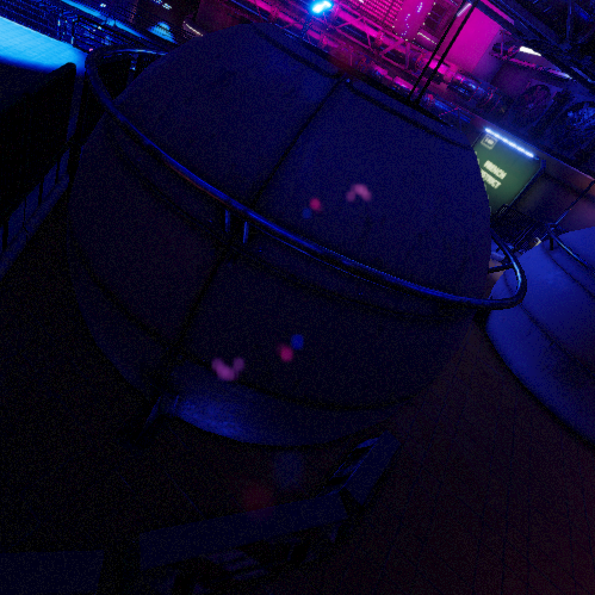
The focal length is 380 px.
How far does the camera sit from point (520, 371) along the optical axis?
11.5 m

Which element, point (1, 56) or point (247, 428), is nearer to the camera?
point (247, 428)

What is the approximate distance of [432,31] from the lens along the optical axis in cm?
3784

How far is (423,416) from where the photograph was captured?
8.51 metres

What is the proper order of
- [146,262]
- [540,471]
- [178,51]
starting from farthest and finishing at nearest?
[540,471] → [178,51] → [146,262]

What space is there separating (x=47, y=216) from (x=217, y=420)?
5.90 meters

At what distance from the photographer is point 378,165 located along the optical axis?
13.9 ft

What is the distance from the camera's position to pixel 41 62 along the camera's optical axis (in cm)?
1245

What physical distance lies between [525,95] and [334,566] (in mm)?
38613

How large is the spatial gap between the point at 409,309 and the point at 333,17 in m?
38.5

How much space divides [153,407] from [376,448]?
3.35 metres

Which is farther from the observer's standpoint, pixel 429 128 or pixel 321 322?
pixel 429 128

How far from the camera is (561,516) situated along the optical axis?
8.09m

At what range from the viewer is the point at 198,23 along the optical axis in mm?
35695

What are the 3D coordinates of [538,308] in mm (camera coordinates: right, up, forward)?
(7019, -278, 11065)

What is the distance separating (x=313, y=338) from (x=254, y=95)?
2.86 metres

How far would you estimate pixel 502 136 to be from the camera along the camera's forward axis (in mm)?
28245

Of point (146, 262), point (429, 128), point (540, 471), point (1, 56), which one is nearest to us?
point (146, 262)

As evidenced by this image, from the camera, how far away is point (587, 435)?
1063cm

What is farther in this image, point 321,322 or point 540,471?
point 540,471

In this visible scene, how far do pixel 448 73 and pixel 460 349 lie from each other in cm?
3021

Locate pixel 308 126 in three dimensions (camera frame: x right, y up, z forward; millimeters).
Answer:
(122, 1918, 4132)

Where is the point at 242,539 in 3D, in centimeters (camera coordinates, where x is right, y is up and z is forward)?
(-59, -258, 433)
